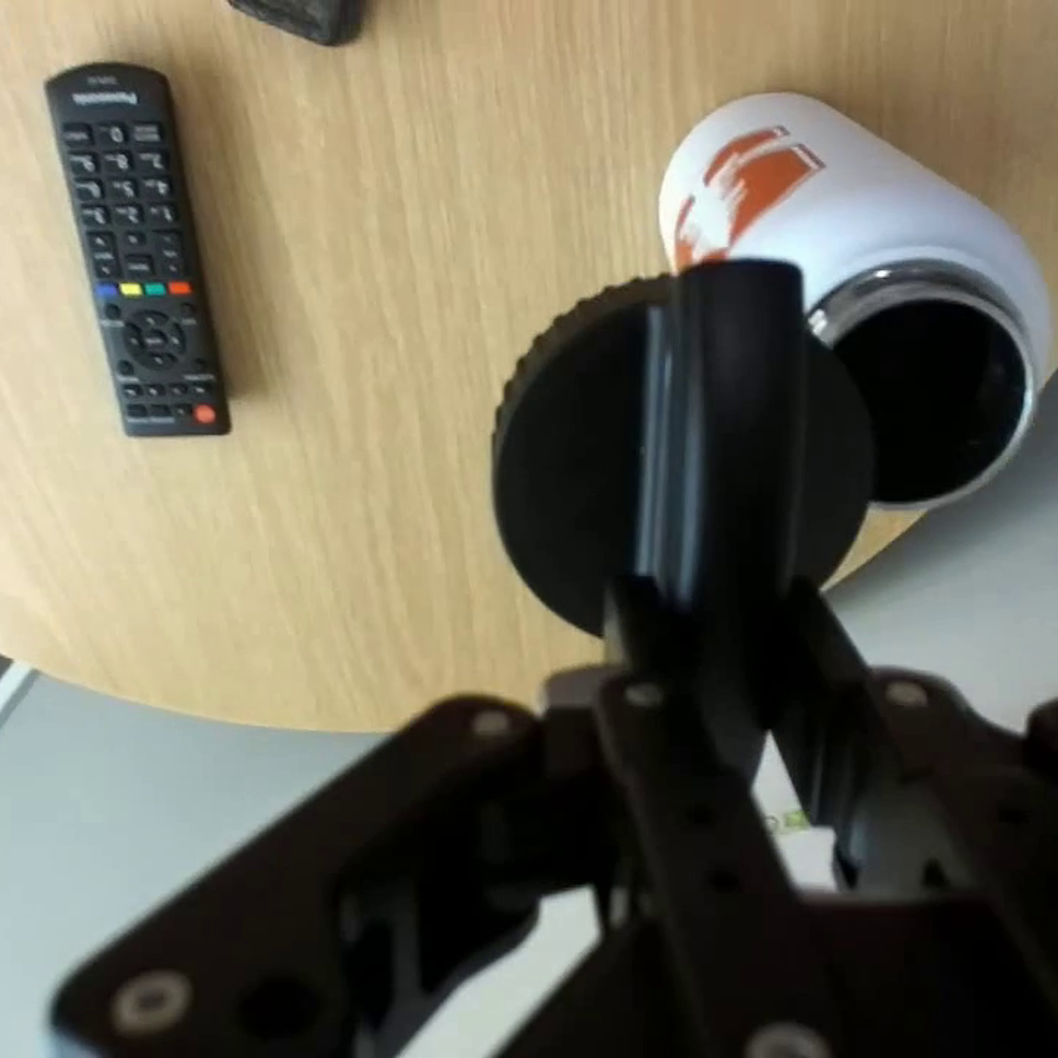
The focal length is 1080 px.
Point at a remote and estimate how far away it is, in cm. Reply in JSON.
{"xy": [109, 97], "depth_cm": 42.5}
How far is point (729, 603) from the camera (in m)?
0.15
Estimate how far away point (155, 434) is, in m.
0.49
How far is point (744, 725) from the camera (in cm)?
15.4
